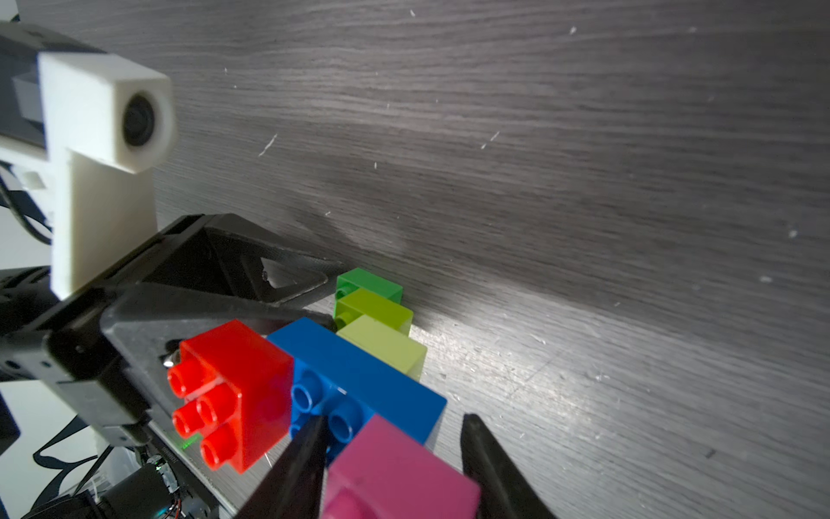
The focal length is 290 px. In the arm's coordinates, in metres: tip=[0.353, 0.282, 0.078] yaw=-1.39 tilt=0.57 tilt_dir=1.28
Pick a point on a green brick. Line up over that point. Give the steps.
Green brick: pixel (393, 348)
Going straight down, the gripper lands at: (466, 342)
Error right in the picture ~ -0.015 m
Error up in the picture ~ 0.015 m, ignoring height (the point only appears below the landing spot because of the viewpoint)
Picture right, in the arm's axes = (cos(yaw), sin(yaw)) = (cos(-1.39), sin(-1.39)) = (0.180, -0.984)
Picture up, in the arm's axes = (-sin(yaw), cos(yaw)) = (0.984, 0.180)
Move = error right * picture right + error up * picture up = -0.015 * (0.180, -0.984) + 0.015 * (0.984, 0.180) = (0.012, 0.017) m
New position = tip + move = (0.353, 0.282) + (0.012, 0.017) = (0.365, 0.299) m
Distance to move = sqrt(0.012**2 + 0.017**2) = 0.021 m
Lined up before moving (within 0.02 m)? 0.021 >= 0.02, so no
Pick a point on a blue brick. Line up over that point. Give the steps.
Blue brick: pixel (352, 386)
Going straight down, the gripper lands at: (466, 342)
Error right in the picture ~ -0.012 m
Error up in the picture ~ 0.015 m, ignoring height (the point only appears below the landing spot because of the viewpoint)
Picture right, in the arm's axes = (cos(yaw), sin(yaw)) = (cos(-1.39), sin(-1.39)) = (0.180, -0.984)
Picture up, in the arm's axes = (-sin(yaw), cos(yaw)) = (0.984, 0.180)
Move = error right * picture right + error up * picture up = -0.012 * (0.180, -0.984) + 0.015 * (0.984, 0.180) = (0.013, 0.015) m
New position = tip + move = (0.353, 0.282) + (0.013, 0.015) = (0.366, 0.297) m
Distance to move = sqrt(0.013**2 + 0.015**2) = 0.01985 m
Lined up before moving (within 0.02 m)? 0.01985 < 0.02, so yes
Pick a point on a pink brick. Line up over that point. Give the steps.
Pink brick: pixel (390, 480)
Going straight down, the gripper lands at: (466, 342)
Error right in the picture ~ 0.010 m, ignoring height (the point only appears left of the landing spot because of the viewpoint)
Error up in the picture ~ 0.008 m, ignoring height (the point only appears below the landing spot because of the viewpoint)
Picture right, in the arm's axes = (cos(yaw), sin(yaw)) = (cos(-1.39), sin(-1.39)) = (0.180, -0.984)
Picture up, in the arm's axes = (-sin(yaw), cos(yaw)) = (0.984, 0.180)
Move = error right * picture right + error up * picture up = 0.010 * (0.180, -0.984) + 0.008 * (0.984, 0.180) = (0.010, -0.008) m
New position = tip + move = (0.353, 0.282) + (0.010, -0.008) = (0.363, 0.274) m
Distance to move = sqrt(0.010**2 + (-0.008)**2) = 0.013 m
Lined up before moving (within 0.02 m)? 0.013 < 0.02, so yes
